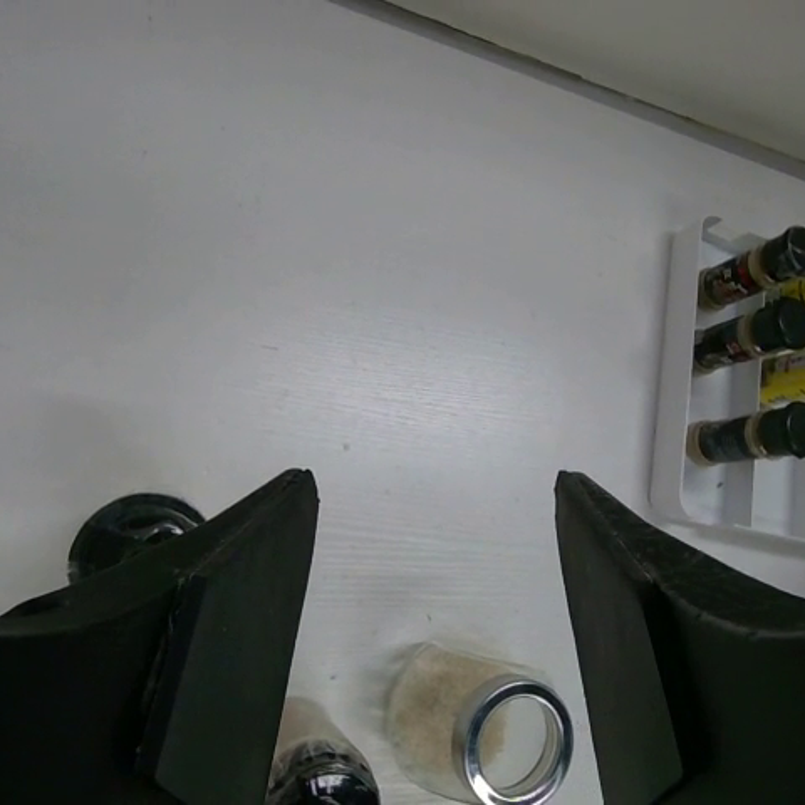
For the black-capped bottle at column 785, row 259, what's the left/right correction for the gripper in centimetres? Right: 25.3cm.
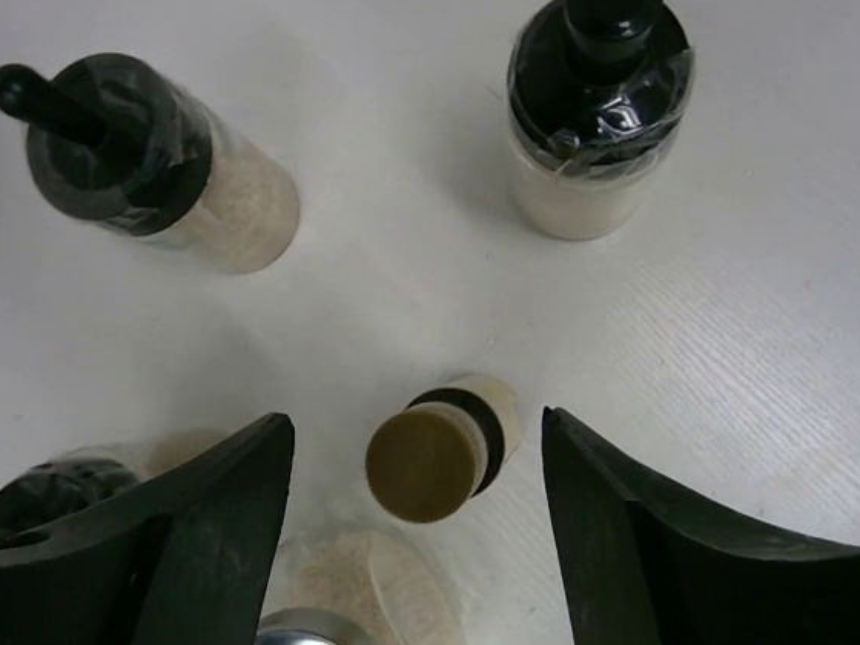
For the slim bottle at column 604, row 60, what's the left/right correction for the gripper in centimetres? Right: 5.1cm.
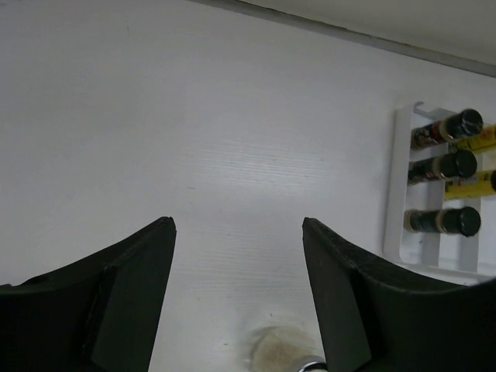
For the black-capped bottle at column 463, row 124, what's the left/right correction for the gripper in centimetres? Right: 30.3cm.
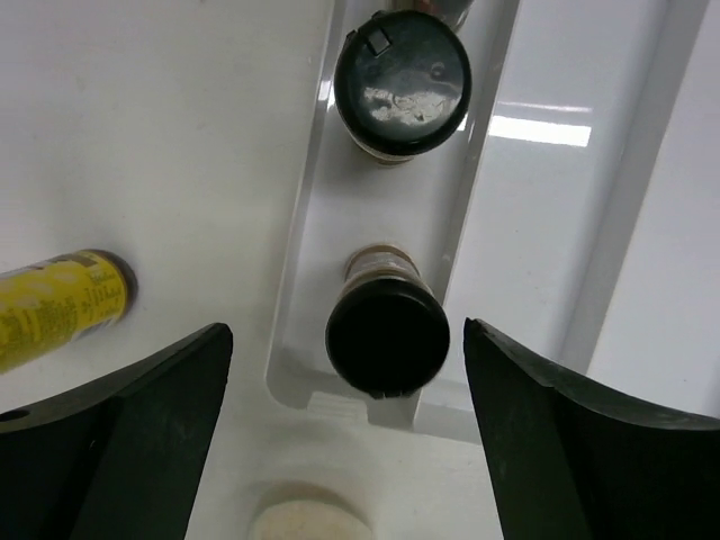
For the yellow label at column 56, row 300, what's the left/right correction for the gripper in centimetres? Left: 12.5cm.
